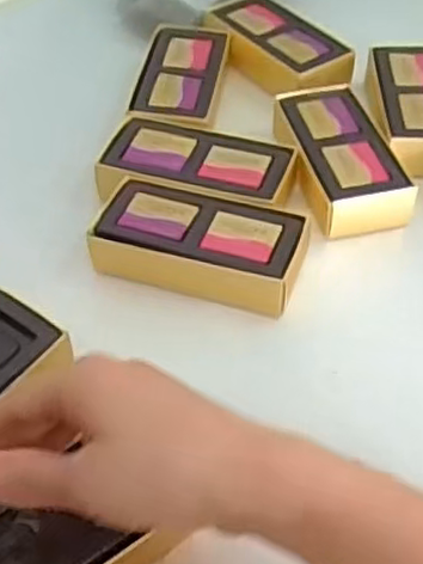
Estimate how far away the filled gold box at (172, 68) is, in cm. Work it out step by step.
Endpoints: (188, 27), (175, 120)
Real span ≈ 6.7 cm
Span in the image = √((188 − 175)² + (120 − 27)²) = 94 px
Focal length ≈ 800 px
Depth = focal length × real span ÷ span in the image = 800 × 6.7 ÷ 94 = 57.0 cm
